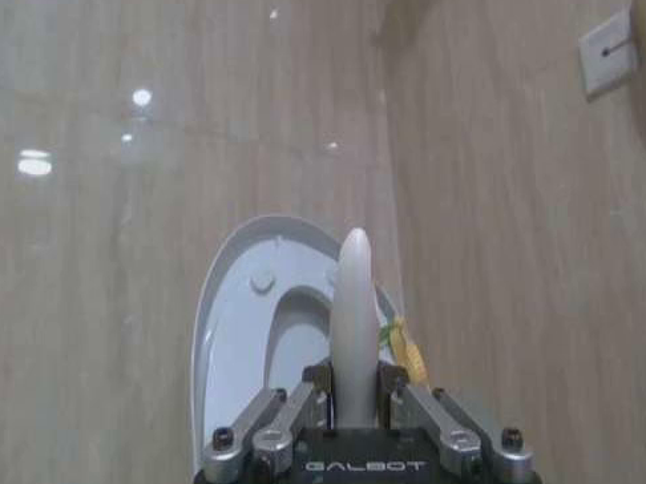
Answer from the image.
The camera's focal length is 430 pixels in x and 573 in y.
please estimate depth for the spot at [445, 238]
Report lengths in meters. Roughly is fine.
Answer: ~1.08 m
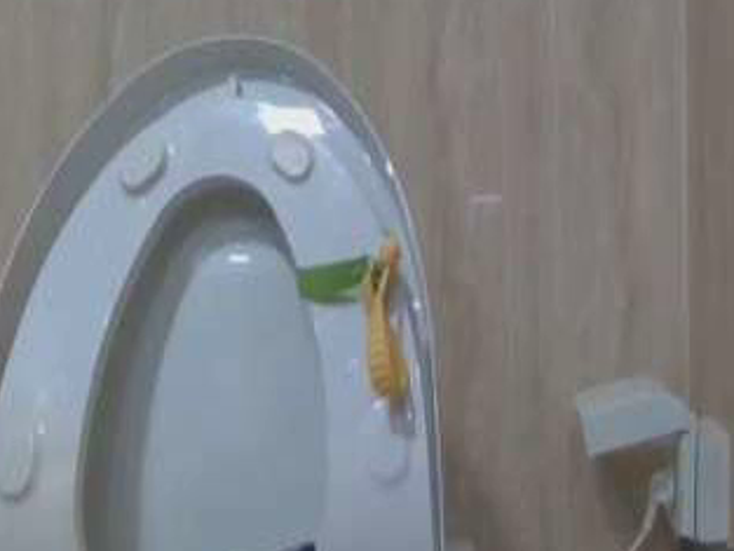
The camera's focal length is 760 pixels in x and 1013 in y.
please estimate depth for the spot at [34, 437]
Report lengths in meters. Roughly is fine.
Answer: ~0.64 m
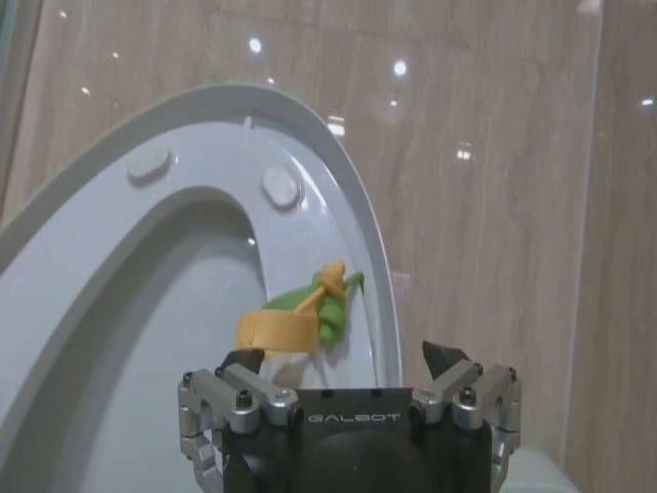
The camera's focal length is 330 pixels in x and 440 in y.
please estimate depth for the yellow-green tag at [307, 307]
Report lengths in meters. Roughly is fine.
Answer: ~0.23 m
